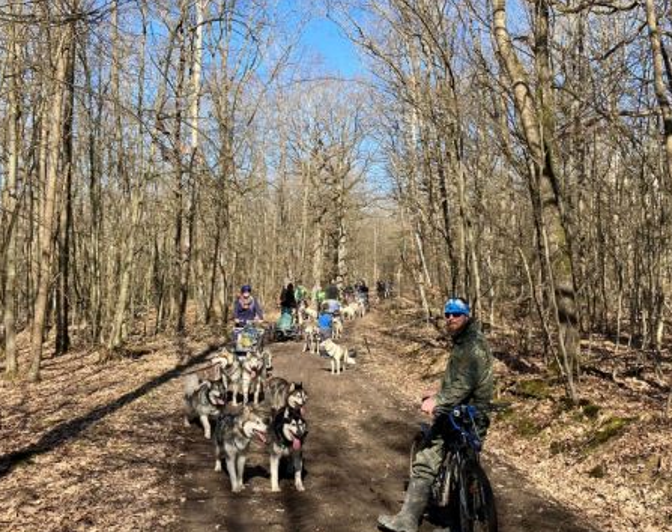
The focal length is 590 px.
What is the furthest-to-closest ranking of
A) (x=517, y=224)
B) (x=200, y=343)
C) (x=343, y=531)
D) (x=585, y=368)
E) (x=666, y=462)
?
(x=200, y=343)
(x=517, y=224)
(x=585, y=368)
(x=666, y=462)
(x=343, y=531)

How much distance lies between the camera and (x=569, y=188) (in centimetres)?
1490

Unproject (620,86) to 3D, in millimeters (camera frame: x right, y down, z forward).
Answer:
(4865, -3087, 10265)

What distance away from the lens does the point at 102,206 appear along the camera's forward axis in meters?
25.5

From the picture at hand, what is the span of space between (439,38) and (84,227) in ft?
60.3

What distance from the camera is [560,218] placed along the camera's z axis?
10.5 m

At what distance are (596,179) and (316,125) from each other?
28.0 meters

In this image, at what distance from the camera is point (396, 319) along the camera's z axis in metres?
32.6

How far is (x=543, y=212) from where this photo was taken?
10.5m

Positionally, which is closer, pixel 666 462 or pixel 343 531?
pixel 343 531

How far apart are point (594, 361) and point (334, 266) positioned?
99.9ft

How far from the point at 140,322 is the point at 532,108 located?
26.6 metres

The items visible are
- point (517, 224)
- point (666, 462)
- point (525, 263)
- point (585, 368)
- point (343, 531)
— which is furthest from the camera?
point (517, 224)

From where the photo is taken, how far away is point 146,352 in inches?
712

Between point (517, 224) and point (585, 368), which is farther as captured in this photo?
point (517, 224)

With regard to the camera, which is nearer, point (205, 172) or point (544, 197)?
point (544, 197)

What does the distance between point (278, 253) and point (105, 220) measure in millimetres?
22761

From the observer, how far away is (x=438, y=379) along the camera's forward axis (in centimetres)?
1429

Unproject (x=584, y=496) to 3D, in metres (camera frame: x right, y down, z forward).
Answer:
(2.81, 2.61, 6.89)

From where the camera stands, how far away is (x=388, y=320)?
3228 centimetres

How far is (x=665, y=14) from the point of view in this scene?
34.3 feet

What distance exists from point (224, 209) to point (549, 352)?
661 inches

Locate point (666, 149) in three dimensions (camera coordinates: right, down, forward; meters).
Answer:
(5.09, -1.80, 9.28)
